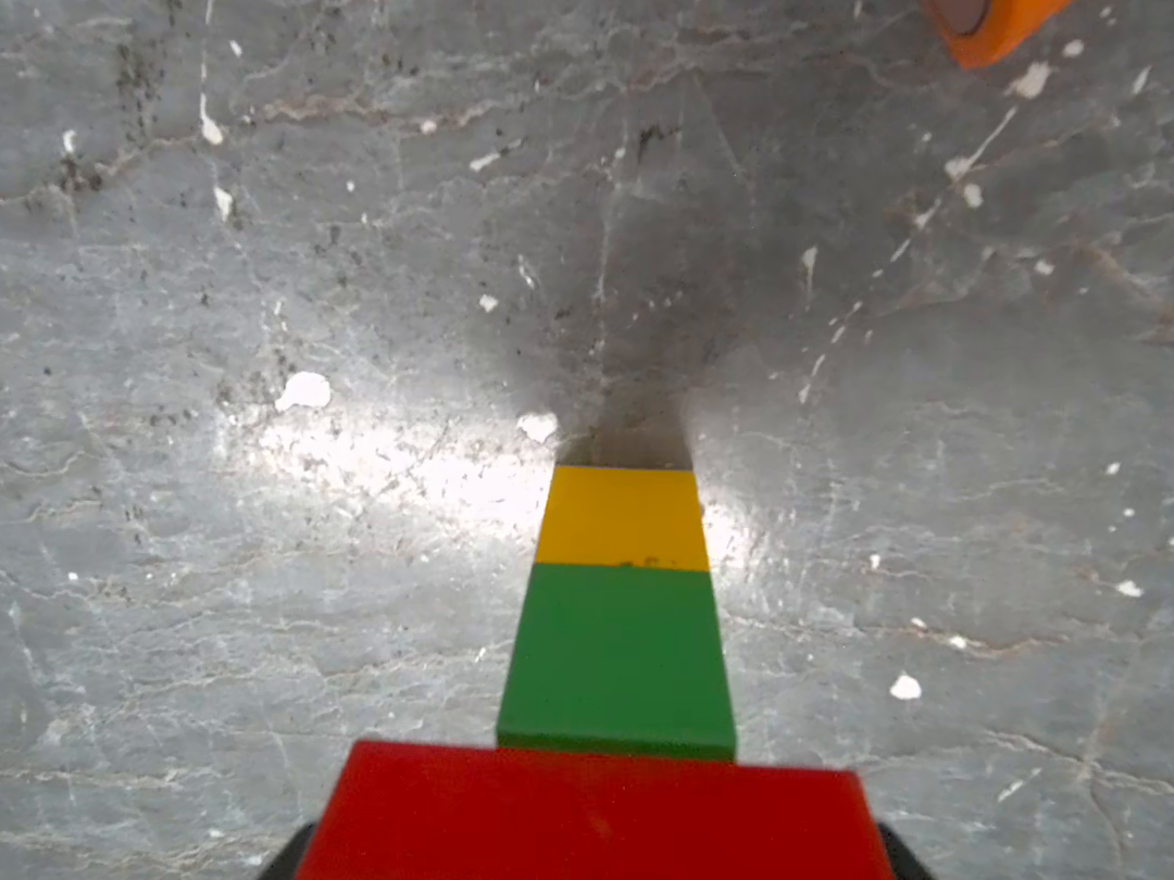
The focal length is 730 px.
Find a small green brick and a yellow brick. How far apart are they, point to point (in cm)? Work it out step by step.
Small green brick: at (621, 661), depth ≈ 11.0 cm
Yellow brick: at (621, 515), depth ≈ 14.4 cm
Gap across the image ≈ 1.7 cm
Depth gap = 14.4 − 11.0 = 3.4 cm
Total distance = √(gap across the image² + depth gap²) = √(1.7² + 3.4²) = 3.8 cm
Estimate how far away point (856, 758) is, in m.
0.19
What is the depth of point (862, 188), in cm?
13.8
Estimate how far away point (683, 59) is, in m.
0.13
